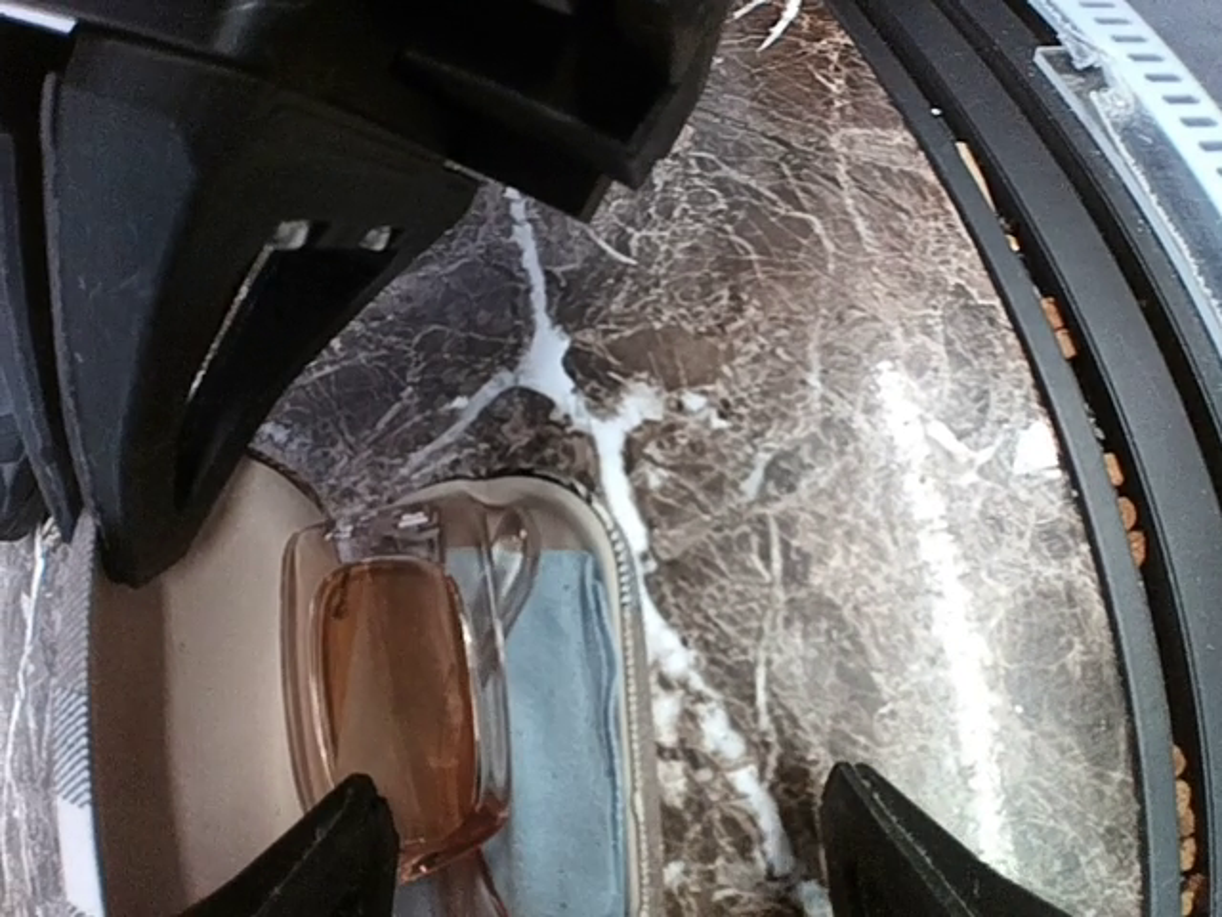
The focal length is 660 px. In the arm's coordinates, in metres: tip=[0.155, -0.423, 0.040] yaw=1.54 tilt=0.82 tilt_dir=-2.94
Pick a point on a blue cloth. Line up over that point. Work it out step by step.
Blue cloth: pixel (564, 726)
Going straight down, the gripper lands at: (630, 797)
Offset right in the picture ≈ -0.011 m
Offset up in the picture ≈ 0.013 m
Picture right, in the arm's axes = (cos(yaw), sin(yaw)) = (cos(1.54), sin(1.54)) = (0.031, 1.000)
Picture up, in the arm's axes = (-sin(yaw), cos(yaw)) = (-1.000, 0.031)
Move = offset right × picture right + offset up × picture up = -0.011 × (0.031, 1.000) + 0.013 × (-1.000, 0.031) = (-0.013, -0.011) m
Target = tip + move = (0.155, -0.423) + (-0.013, -0.011) = (0.142, -0.434) m
Distance to move = √((-0.013)² + (-0.011)²) = 0.017 m
Lined up already (within 0.02 m)? 0.017 < 0.02, so yes
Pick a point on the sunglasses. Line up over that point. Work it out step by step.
Sunglasses: pixel (392, 688)
Going straight down, the gripper lands at: (630, 797)
Offset right in the picture ≈ -0.045 m
Offset up in the picture ≈ 0.020 m
Picture right, in the arm's axes = (cos(yaw), sin(yaw)) = (cos(1.54), sin(1.54)) = (0.031, 1.000)
Picture up, in the arm's axes = (-sin(yaw), cos(yaw)) = (-1.000, 0.031)
Move = offset right × picture right + offset up × picture up = -0.045 × (0.031, 1.000) + 0.020 × (-1.000, 0.031) = (-0.021, -0.044) m
Target = tip + move = (0.155, -0.423) + (-0.021, -0.044) = (0.134, -0.467) m
Distance to move = √((-0.021)² + (-0.044)²) = 0.049 m
Lined up already (within 0.02 m)? 0.049 ≥ 0.02, so no
